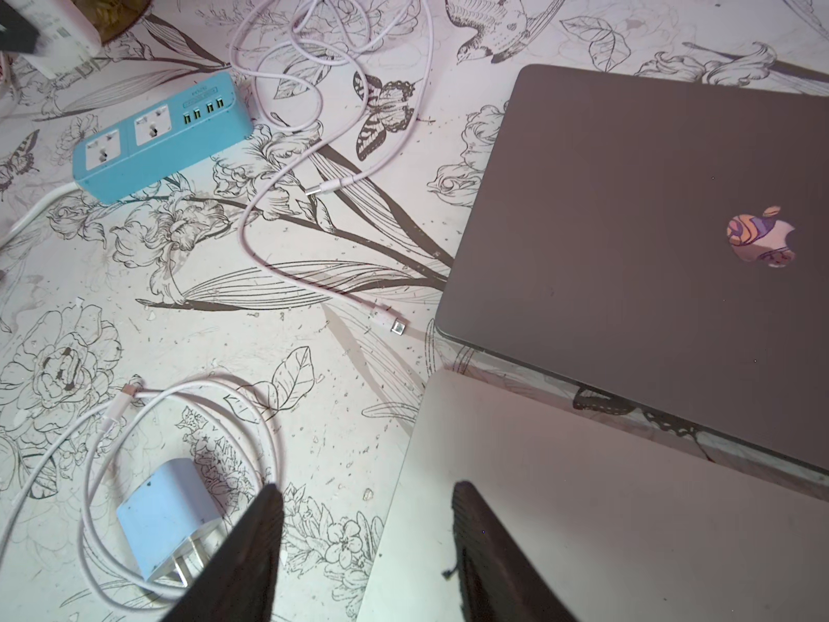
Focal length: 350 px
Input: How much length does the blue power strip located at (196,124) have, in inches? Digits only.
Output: 6.1
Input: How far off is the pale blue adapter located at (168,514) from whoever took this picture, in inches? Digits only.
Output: 7.6
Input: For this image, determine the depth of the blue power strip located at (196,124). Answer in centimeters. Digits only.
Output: 29.7
